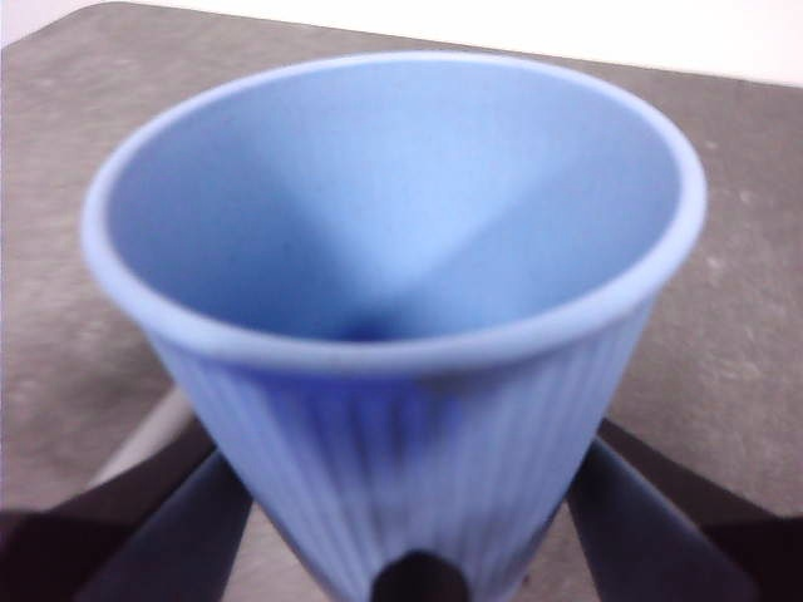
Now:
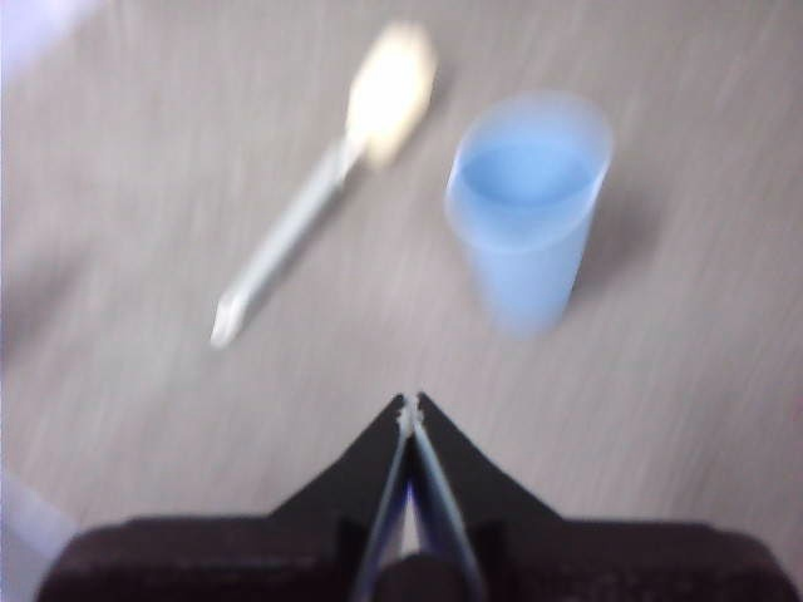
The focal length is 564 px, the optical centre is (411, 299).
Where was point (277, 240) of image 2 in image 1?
[163, 414]
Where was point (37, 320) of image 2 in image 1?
out of view
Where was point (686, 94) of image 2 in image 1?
hidden
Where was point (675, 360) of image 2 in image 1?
out of view
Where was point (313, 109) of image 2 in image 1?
hidden
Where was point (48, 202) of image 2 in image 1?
out of view
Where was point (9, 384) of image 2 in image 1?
out of view
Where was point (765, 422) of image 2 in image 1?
out of view
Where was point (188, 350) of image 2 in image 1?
out of view
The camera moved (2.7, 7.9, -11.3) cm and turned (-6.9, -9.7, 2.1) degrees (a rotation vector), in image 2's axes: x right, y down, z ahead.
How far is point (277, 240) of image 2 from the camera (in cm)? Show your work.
Same point in image 1: (163, 414)
Lens distortion: small
Without the rotation = (163, 414) rotated by (6.9, 9.7, -2.1) degrees = (276, 347)
Shift in y = 347 - 240 = 107 px
Pixels from centre = 347 - 299 = 48 px
Depth = (focal length * move down - pixels from centre * move ahead) / shift = (564 * 7.9 - 48 * (-11.3)) / 107 = (4455.6 - (-542.4)) / 107 = 4998 / 107 = 46.7 cm
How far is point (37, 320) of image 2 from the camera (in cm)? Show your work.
Same point in image 1: out of view, so can't triangulate
Depth ~ 48.9 cm
